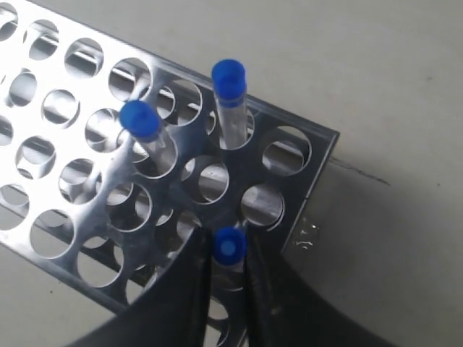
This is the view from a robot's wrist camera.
| the blue-capped tube at (228, 72) width | 1cm |
